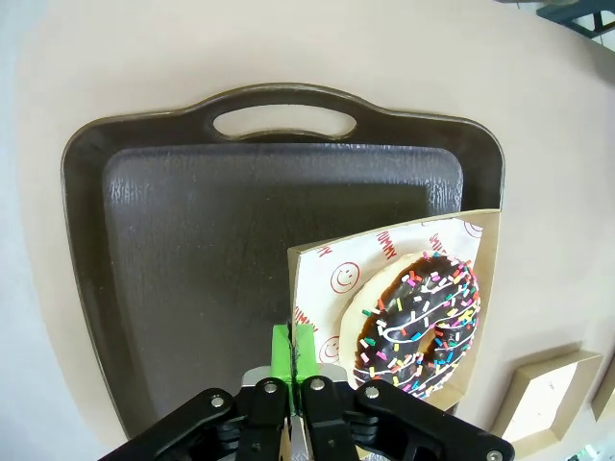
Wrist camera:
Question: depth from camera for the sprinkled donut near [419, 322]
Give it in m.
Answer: roughly 0.155 m

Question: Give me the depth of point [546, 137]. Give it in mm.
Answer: roughly 234 mm

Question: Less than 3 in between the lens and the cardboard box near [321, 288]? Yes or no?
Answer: no

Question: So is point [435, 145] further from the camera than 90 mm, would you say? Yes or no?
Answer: yes

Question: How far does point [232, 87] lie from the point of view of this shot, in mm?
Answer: roughly 207 mm

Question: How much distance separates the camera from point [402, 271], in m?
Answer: roughly 0.156 m

